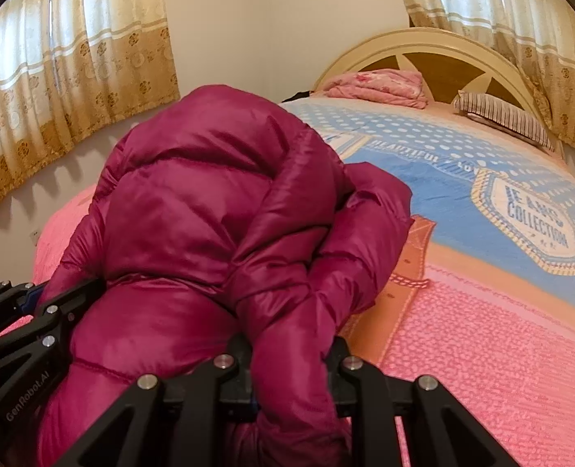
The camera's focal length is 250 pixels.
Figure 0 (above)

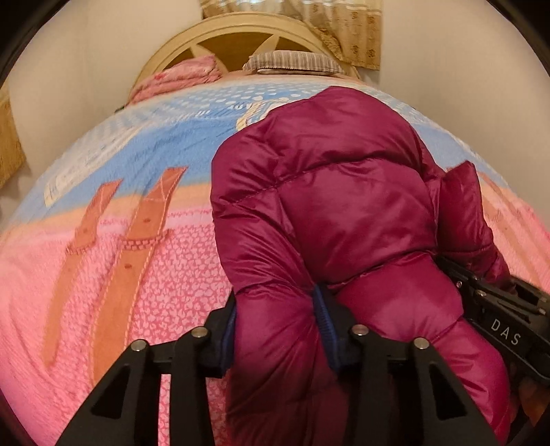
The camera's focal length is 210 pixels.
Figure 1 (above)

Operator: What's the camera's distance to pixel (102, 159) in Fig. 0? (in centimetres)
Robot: 112.7 centimetres
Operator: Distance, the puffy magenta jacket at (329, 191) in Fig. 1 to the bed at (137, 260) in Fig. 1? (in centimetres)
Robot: 16.3 centimetres
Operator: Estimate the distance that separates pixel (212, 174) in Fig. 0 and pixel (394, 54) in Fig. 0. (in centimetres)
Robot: 179.8 centimetres
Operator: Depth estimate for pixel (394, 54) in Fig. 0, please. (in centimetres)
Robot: 124.2 centimetres
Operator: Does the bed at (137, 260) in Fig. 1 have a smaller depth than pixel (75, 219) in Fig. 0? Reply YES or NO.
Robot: YES
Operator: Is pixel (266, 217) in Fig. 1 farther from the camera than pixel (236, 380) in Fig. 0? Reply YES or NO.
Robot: YES
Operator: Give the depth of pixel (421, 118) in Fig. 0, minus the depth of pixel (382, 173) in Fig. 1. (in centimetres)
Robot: 72.7 centimetres
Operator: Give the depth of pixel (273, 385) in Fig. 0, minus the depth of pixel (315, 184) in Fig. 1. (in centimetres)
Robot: -4.7 centimetres
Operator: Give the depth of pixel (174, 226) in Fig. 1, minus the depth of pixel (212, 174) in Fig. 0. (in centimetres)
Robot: 6.3 centimetres
